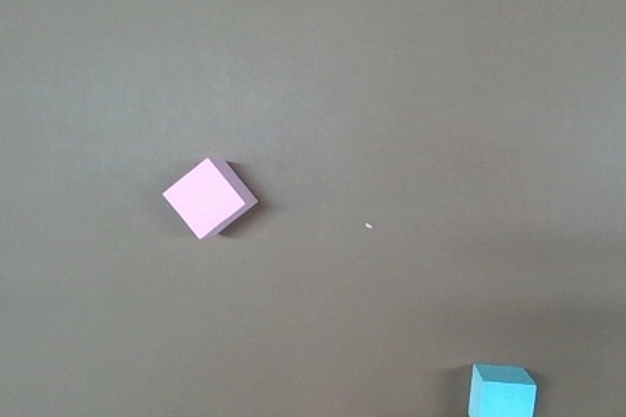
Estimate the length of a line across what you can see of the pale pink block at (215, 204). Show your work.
Physical span ≈ 6.4 cm
Opposite edges: (190, 172), (230, 222)
Span in pixels = √((230 − 190)² + (222 − 172)²) = 64 px
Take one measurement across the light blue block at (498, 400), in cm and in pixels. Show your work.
Physical span ≈ 6.9 cm
Opposite edges: (470, 398), (534, 403)
Span in pixels = √((534 − 470)² + (403 − 398)²) = 64 px
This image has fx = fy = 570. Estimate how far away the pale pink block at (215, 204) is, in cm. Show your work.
Distance from the camera = focal length × physical span ÷ span in pixels = 570 × 6.4 ÷ 64 = 57.0 cm
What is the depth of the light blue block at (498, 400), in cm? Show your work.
Distance from the camera = focal length × physical span ÷ span in pixels = 570 × 6.9 ÷ 64 = 61.5 cm
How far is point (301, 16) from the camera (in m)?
0.616
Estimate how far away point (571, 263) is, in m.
0.654
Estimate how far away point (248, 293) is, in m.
0.647
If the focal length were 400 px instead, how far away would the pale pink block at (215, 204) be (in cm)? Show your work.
Distance from the camera = focal length × physical span ÷ span in pixels = 400 × 6.4 ÷ 64 = 40.0 cm
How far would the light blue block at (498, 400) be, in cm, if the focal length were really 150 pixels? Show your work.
Distance from the camera = focal length × physical span ÷ span in pixels = 150 × 6.9 ÷ 64 = 16.2 cm
